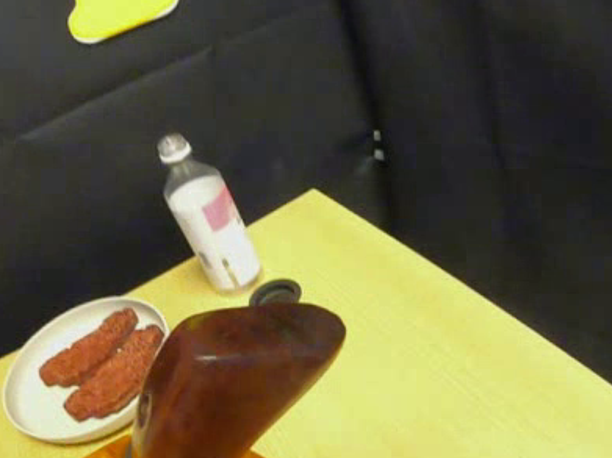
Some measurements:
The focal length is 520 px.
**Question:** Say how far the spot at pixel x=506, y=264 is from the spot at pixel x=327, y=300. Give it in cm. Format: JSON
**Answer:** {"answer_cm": 50.1}

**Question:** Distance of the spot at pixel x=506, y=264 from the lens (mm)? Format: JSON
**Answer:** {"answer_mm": 855}

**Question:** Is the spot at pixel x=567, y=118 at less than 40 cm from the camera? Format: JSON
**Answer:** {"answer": false}

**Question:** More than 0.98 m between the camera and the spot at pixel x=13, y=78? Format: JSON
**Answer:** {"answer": false}

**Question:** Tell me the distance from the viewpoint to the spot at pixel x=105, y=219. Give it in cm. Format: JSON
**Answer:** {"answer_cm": 66.8}

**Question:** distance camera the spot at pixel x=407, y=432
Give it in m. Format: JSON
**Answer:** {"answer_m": 0.347}

